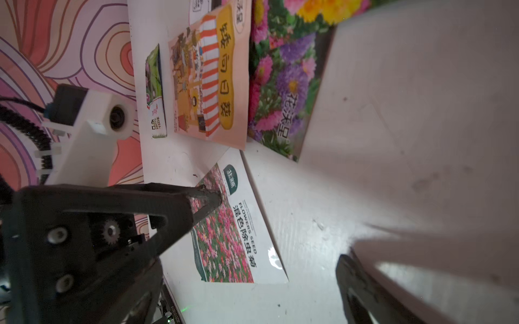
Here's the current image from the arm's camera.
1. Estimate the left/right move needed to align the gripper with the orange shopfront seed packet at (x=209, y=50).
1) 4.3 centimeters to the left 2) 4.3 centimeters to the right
1)
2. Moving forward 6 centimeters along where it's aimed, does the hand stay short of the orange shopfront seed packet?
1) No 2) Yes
2)
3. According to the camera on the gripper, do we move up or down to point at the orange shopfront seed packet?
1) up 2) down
1)
